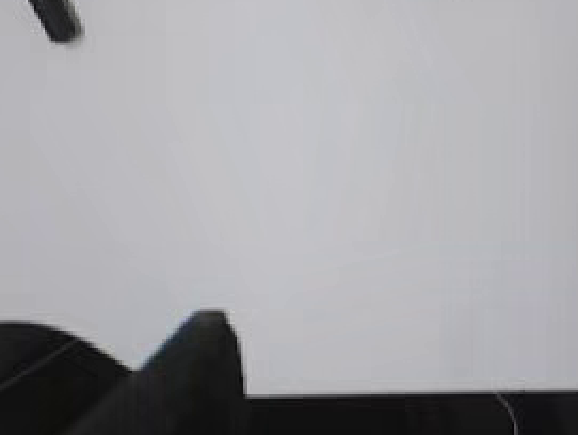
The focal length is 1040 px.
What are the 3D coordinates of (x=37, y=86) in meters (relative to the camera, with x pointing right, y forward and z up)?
(-0.074, 0.325, 0.039)

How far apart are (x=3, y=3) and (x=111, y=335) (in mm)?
104

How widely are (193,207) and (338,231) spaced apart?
44mm

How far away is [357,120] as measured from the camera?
300 mm

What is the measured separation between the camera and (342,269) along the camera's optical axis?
1.004ft

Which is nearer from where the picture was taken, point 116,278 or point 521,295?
point 521,295

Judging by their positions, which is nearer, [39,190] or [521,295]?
[521,295]

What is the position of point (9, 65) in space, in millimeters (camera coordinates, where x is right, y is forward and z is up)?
(-82, 327, 46)

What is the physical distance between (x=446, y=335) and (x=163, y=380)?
207 millimetres

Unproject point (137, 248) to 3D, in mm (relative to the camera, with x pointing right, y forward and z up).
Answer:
(-44, 322, -9)

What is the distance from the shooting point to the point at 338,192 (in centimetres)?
30.4

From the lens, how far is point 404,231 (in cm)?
30.0

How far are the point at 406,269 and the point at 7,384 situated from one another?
2.336 ft

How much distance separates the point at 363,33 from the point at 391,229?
0.187ft

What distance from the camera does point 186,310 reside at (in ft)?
1.049

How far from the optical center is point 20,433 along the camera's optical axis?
936 mm

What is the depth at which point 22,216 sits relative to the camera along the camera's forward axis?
1.085 feet

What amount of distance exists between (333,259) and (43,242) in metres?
0.088

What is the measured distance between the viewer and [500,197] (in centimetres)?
29.1

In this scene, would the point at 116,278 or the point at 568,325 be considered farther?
the point at 116,278

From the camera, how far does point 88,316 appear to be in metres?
0.328
